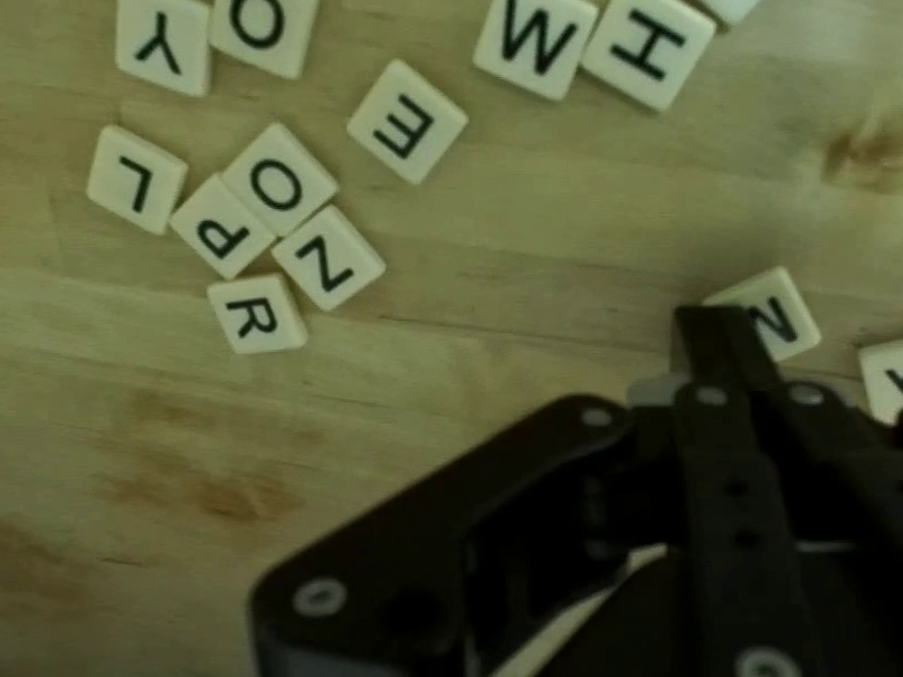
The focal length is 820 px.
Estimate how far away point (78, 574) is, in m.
0.249
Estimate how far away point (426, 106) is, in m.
0.161
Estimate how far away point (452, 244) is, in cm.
17.8
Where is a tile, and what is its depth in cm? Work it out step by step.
Position in the image: (405, 125)
Endpoints: (369, 93), (444, 152)
Apparent span = sqrt((444 - 369)^2 + (152 - 93)^2) = 95 px
Actual span: about 1.8 cm
Depth = focal length * actual span / apparent span = 820 * 1.8 / 95 = 15.5 cm
